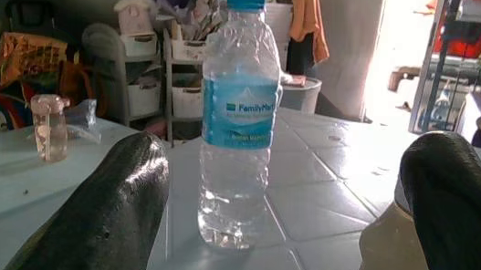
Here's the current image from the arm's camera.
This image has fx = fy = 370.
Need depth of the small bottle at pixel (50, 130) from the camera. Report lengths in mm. 1023 mm
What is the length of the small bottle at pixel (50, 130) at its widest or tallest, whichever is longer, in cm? 19 cm
